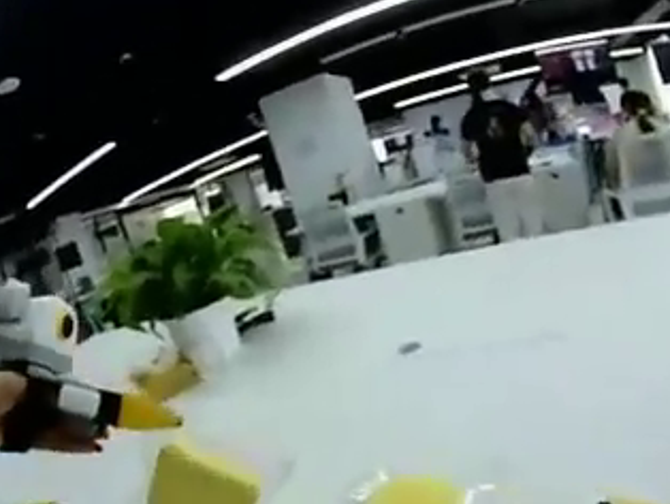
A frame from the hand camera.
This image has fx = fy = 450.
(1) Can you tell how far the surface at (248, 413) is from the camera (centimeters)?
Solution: about 64.2 centimeters
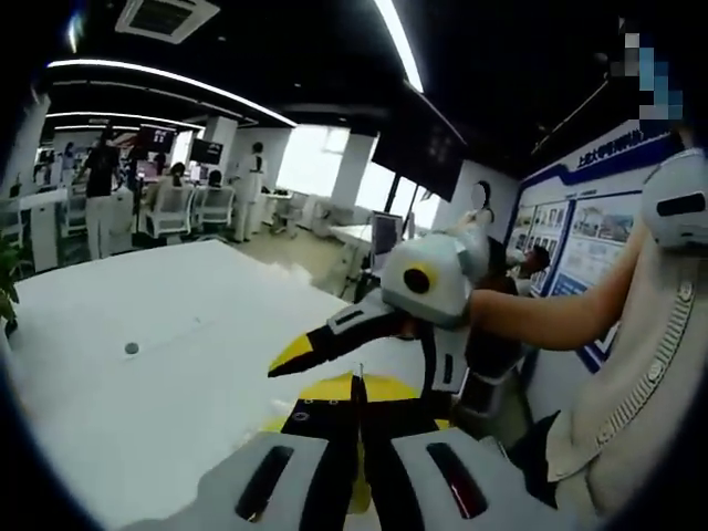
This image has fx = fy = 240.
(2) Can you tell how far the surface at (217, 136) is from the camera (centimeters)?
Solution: about 479.8 centimeters
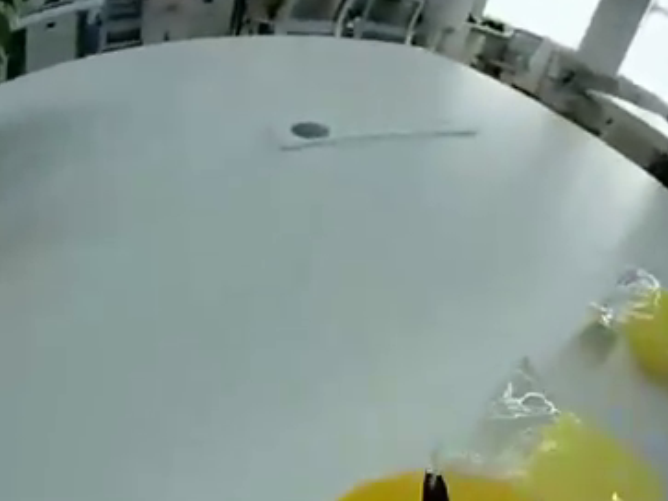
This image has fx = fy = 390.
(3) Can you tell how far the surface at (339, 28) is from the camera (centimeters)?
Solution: about 246.0 centimeters
